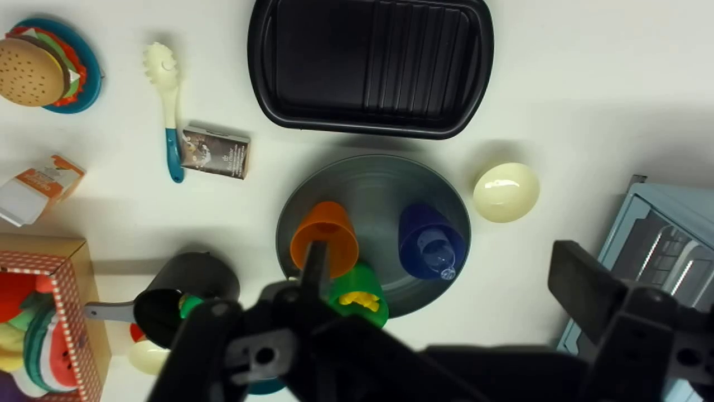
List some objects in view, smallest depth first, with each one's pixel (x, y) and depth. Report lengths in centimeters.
1. toy hamburger: [44, 63], 38.7 cm
2. orange and white carton: [34, 191], 42.6 cm
3. orange cup: [328, 221], 44.0 cm
4. black baking tray: [417, 68], 45.4 cm
5. light blue toaster oven: [662, 236], 47.2 cm
6. brown small carton: [212, 152], 47.8 cm
7. blue cup: [416, 218], 48.4 cm
8. cream bowl: [506, 192], 51.2 cm
9. green cup: [361, 278], 52.1 cm
10. dark gray plate: [374, 190], 52.5 cm
11. black saucepan: [156, 311], 53.8 cm
12. cream bowl: [149, 358], 61.1 cm

